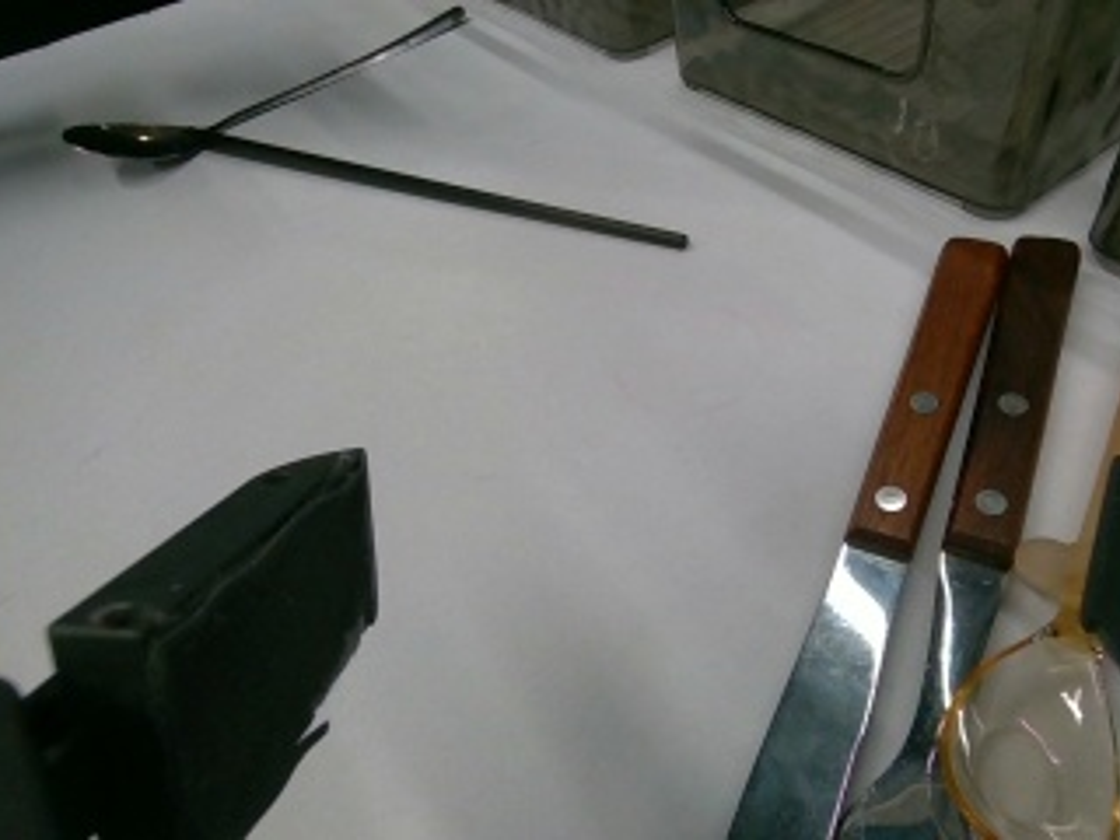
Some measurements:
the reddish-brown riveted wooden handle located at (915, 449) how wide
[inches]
That'd be about 0.5 inches.
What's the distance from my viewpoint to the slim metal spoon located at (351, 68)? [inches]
14.0 inches or so.
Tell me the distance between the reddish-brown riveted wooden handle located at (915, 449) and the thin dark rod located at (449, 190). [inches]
That's roughly 7.4 inches.
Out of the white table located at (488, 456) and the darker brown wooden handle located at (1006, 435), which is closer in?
the darker brown wooden handle
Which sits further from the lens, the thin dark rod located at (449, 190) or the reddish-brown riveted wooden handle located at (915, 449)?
Looks like the thin dark rod.
